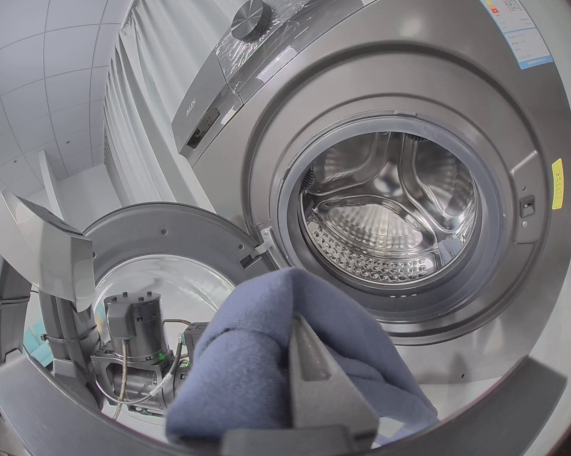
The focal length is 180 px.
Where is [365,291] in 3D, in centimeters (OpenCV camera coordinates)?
(16.4, 13.0, 34.9)

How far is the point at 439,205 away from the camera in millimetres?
392

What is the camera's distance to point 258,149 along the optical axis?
0.838 ft

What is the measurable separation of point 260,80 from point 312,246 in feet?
1.005

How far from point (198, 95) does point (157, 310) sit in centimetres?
32.4

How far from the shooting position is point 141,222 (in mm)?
237

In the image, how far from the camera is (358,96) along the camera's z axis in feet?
0.518

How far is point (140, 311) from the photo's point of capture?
0.388ft

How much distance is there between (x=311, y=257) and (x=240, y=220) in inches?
6.14

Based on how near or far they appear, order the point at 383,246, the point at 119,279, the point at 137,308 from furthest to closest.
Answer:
1. the point at 383,246
2. the point at 119,279
3. the point at 137,308

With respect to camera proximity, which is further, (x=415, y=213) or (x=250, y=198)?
(x=415, y=213)

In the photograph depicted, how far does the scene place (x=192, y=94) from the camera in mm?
252

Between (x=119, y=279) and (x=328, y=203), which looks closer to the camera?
(x=119, y=279)

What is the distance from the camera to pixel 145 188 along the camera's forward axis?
1.422 m

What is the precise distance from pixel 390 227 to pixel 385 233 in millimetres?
26

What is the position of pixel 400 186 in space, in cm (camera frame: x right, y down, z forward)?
(29.9, -10.2, 41.9)

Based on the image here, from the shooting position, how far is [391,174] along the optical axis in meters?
0.418

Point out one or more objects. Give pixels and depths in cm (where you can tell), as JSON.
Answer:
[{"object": "cloth", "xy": [251, 353]}, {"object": "steel drum", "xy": [385, 212], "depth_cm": 48.7}]
